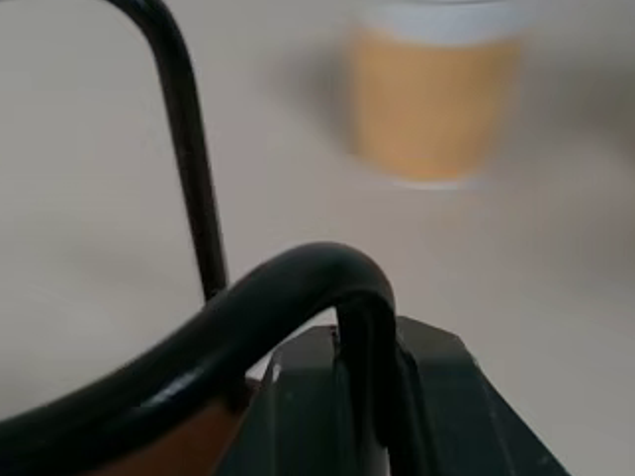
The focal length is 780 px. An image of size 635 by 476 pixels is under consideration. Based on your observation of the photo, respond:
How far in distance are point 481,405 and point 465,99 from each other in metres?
0.23

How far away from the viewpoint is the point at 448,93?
285 millimetres

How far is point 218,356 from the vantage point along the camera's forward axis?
64 millimetres

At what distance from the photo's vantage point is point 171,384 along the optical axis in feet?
0.20

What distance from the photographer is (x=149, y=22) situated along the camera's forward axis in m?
0.12

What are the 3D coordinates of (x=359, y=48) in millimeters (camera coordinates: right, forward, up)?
(15, 290, 70)

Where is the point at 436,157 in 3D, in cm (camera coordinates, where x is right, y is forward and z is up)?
(4.5, 30.5, 3.1)

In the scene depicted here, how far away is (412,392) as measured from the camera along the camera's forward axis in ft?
0.25

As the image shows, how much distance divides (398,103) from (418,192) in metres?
0.04

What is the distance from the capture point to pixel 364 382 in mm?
82

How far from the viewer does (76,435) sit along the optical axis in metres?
0.06

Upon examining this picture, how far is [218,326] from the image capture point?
0.07 metres

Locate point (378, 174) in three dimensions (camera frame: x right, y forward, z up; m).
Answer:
(0.025, 0.321, 0.026)

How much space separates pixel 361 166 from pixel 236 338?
263mm

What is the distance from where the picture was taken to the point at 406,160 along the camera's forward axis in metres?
0.31

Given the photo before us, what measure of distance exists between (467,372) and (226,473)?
26mm
